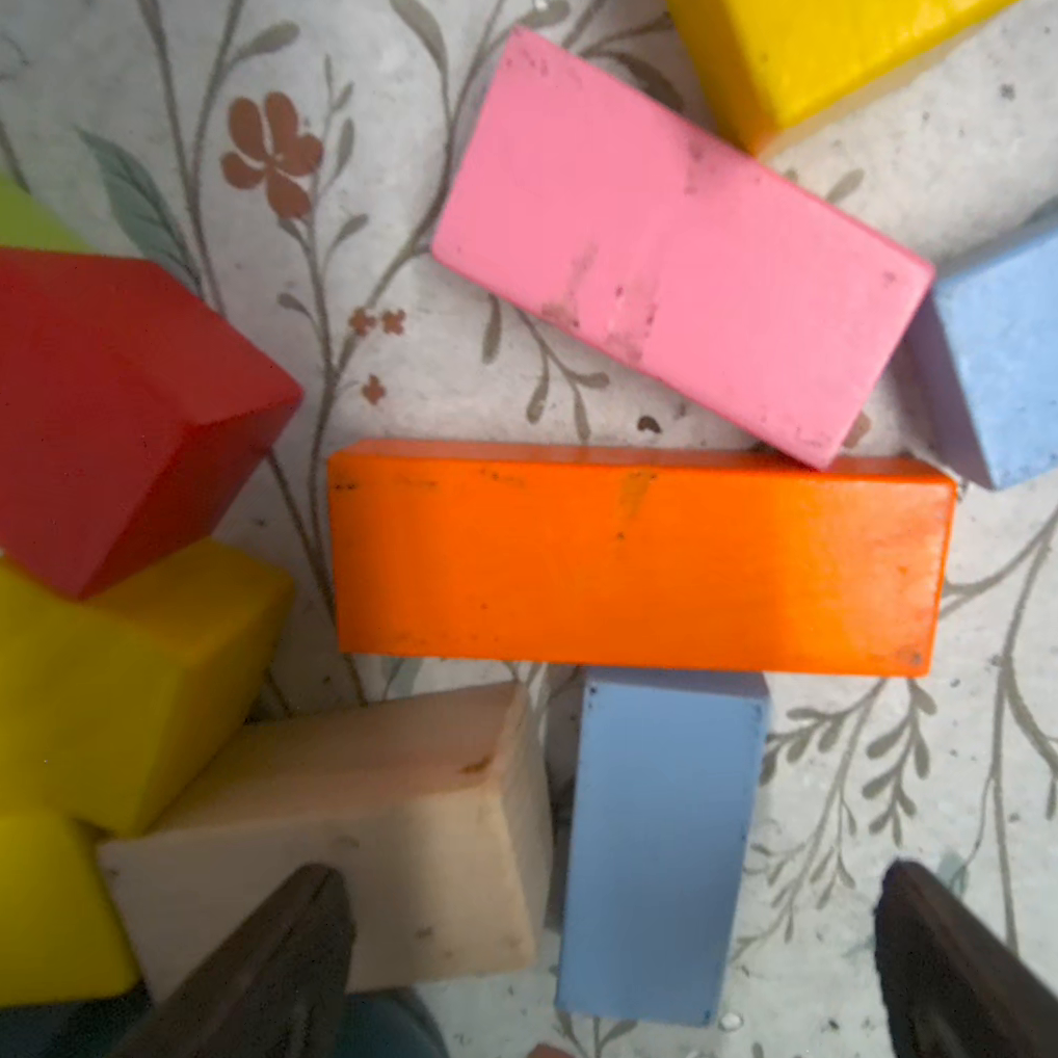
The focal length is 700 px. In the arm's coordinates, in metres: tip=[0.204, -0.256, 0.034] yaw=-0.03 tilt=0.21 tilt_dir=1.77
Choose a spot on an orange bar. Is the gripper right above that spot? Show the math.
Orange bar: pixel (637, 557)
Spot straight below the gripper: (632, 810)
Gap right in the picture ≈ 0.001 m
Gap up in the picture ≈ 0.040 m
Picture right, in the arm's axes = (cos(yaw), sin(yaw)) = (cos(-0.03), sin(-0.03)) = (1.000, -0.030)
Picture up, in the arm's axes = (-sin(yaw), cos(yaw)) = (0.030, 1.000)
Move = gap right * picture right + gap up * picture up = 0.001 * (1.000, -0.030) + 0.040 * (0.030, 1.000) = (0.002, 0.040) m
Target = tip + move = (0.204, -0.256) + (0.002, 0.040) = (0.206, -0.216) m
Length of the move = sqrt(0.002^2 + 0.040^2) = 0.040 m
Lined up (within 0.02 m)? 0.040 >= 0.02, so no
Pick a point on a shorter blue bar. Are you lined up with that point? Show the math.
Shorter blue bar: pixel (660, 835)
Spot straight below the gripper: (632, 810)
Gap right in the picture ≈ 0.004 m
Gap up in the picture ≈ -0.004 m
Picture right, in the arm's axes = (cos(yaw), sin(yaw)) = (cos(-0.03), sin(-0.03)) = (1.000, -0.030)
Picture up, in the arm's axes = (-sin(yaw), cos(yaw)) = (0.030, 1.000)
Move = gap right * picture right + gap up * picture up = 0.004 * (1.000, -0.030) + (-0.004) * (0.030, 1.000) = (0.004, -0.004) m
Target = tip + move = (0.204, -0.256) + (0.004, -0.004) = (0.208, -0.260) m
Length of the move = sqrt(0.004^2 + (-0.004)^2) = 0.006 m
Lined up (within 0.02 m)? 0.006 < 0.02, so yes
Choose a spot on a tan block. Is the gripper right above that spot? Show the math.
Tan block: pixel (368, 826)
Spot straight below the gripper: (632, 810)
Gap right in the picture ≈ -0.034 m
Gap up in the picture ≈ 0.011 m (measured in the arm's xy plane; from this camera angle, the point appears below the landing spot)
Picture right, in the arm's axes = (cos(yaw), sin(yaw)) = (cos(-0.03), sin(-0.03)) = (1.000, -0.030)
Picture up, in the arm's axes = (-sin(yaw), cos(yaw)) = (0.030, 1.000)
Move = gap right * picture right + gap up * picture up = -0.034 * (1.000, -0.030) + 0.011 * (0.030, 1.000) = (-0.034, 0.012) m
Target = tip + move = (0.204, -0.256) + (-0.034, 0.012) = (0.170, -0.244) m
Length of the move = sqrt((-0.034)^2 + 0.012^2) = 0.036 m
Lined up (within 0.02 m)? 0.036 >= 0.02, so no
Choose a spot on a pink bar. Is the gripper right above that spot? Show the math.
Pink bar: pixel (672, 252)
Spot straight below the gripper: (632, 810)
Gap right in the picture ≈ 0.006 m
Gap up in the picture ≈ 0.080 m
Picture right, in the arm's axes = (cos(yaw), sin(yaw)) = (cos(-0.03), sin(-0.03)) = (1.000, -0.030)
Picture up, in the arm's axes = (-sin(yaw), cos(yaw)) = (0.030, 1.000)
Move = gap right * picture right + gap up * picture up = 0.006 * (1.000, -0.030) + 0.080 * (0.030, 1.000) = (0.008, 0.080) m
Target = tip + move = (0.204, -0.256) + (0.008, 0.080) = (0.212, -0.176) m
Length of the move = sqrt(0.008^2 + 0.080^2) = 0.080 m
Lined up (within 0.02 m)? 0.080 >= 0.02, so no
